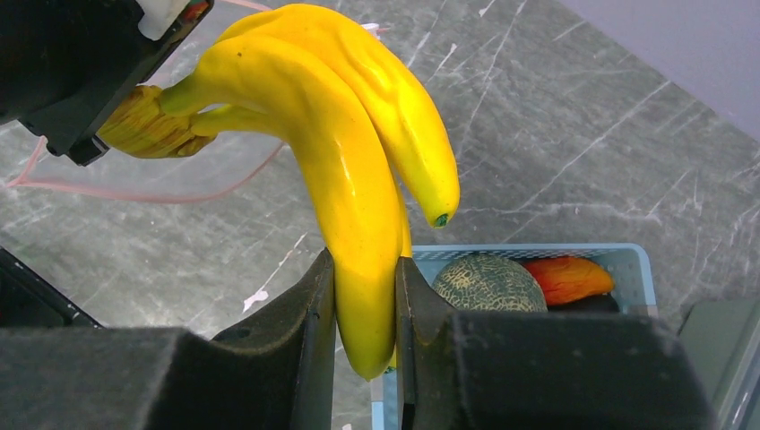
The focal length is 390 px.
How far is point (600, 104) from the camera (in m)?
0.538
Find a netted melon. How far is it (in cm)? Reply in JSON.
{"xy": [484, 282], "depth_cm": 36.1}
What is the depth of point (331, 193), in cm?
13.4
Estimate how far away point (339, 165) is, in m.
0.135
